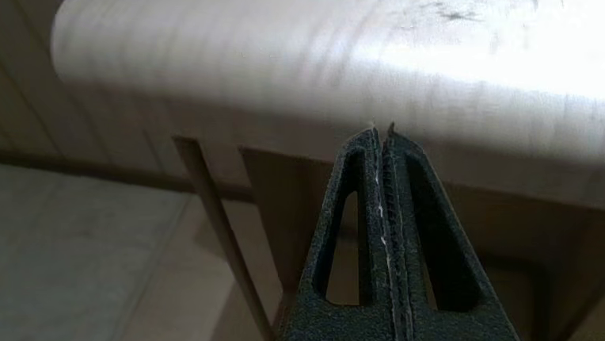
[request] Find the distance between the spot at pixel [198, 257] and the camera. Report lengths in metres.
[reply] The spot at pixel [198, 257] sits about 1.105 metres away.
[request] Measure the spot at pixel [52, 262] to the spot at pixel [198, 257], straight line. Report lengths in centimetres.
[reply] About 31.8 centimetres apart.
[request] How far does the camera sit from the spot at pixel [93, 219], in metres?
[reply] Depth: 1.194 metres.
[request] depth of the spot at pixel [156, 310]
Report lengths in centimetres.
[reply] Estimated at 103.9 centimetres.
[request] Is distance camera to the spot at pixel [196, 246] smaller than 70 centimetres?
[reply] No
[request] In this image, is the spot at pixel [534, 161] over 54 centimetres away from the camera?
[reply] No
